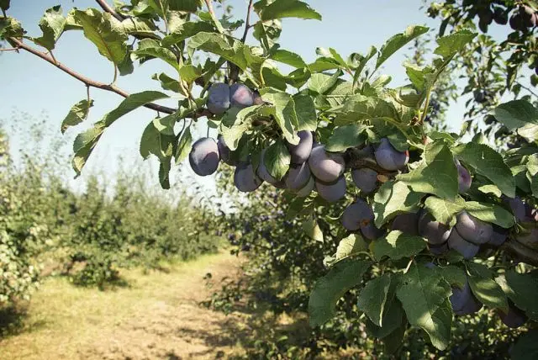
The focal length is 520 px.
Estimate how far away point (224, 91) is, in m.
0.540
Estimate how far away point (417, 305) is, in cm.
48.8
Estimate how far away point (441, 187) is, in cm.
46.6
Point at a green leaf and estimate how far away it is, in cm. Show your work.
Pixel: (104, 123)
Opposite edges: (72, 161), (155, 91)
Apparent size = sqrt((155 - 72)^2 + (161 - 91)^2) = 109 px
True size: about 11.1 cm
Depth = focal length * true size / apparent size = 520 * 11.1 / 109 = 53.0 cm
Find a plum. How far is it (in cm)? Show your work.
Pixel: (204, 156)
Opposite edges: (203, 176), (206, 137)
Apparent size = sqrt((206 - 203)^2 + (176 - 137)^2) = 39 px
True size: about 4.4 cm
Depth = focal length * true size / apparent size = 520 * 4.4 / 39 = 58.7 cm
